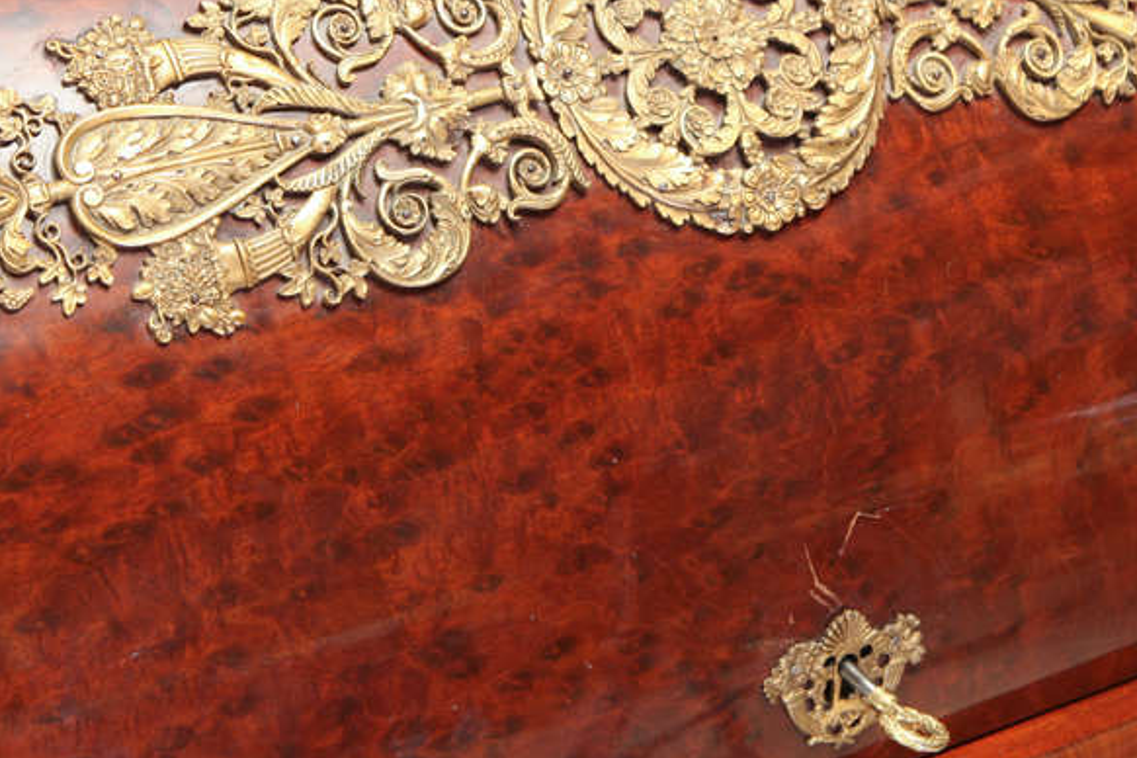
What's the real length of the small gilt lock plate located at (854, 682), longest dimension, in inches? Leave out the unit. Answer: 2.4
